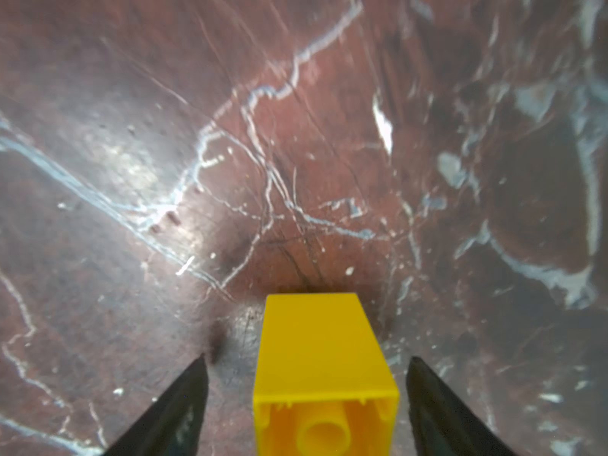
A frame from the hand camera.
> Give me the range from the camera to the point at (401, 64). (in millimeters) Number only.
77
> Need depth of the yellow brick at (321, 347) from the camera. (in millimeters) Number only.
69
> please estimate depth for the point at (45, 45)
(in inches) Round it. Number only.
3
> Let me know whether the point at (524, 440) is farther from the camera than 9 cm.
Yes.
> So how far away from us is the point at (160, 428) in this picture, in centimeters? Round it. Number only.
6
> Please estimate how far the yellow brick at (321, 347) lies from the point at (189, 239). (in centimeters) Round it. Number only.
5
